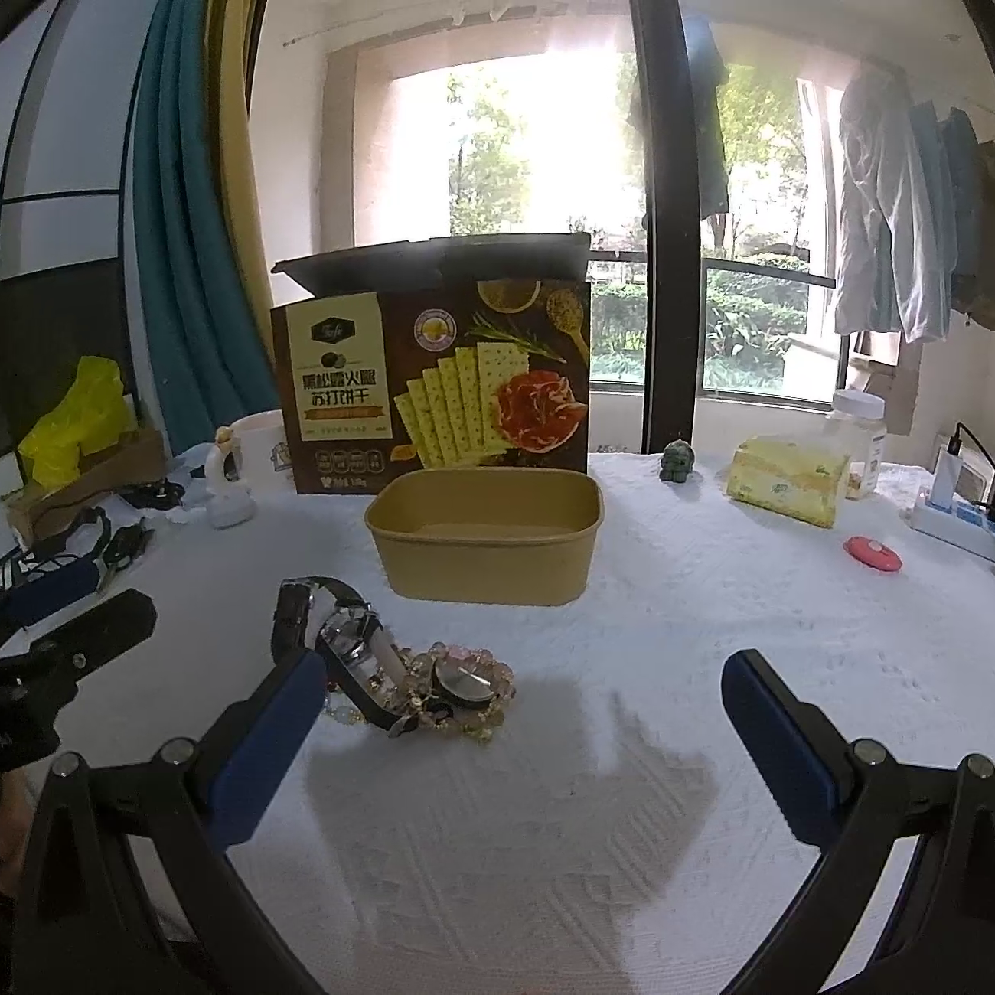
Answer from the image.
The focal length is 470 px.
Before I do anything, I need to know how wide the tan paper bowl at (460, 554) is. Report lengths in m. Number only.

0.147

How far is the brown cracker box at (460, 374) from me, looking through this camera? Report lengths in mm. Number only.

429

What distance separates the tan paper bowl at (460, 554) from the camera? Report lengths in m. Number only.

0.301

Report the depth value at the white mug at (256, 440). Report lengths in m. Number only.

0.470

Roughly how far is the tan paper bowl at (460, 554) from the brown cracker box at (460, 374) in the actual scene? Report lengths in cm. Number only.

20.5

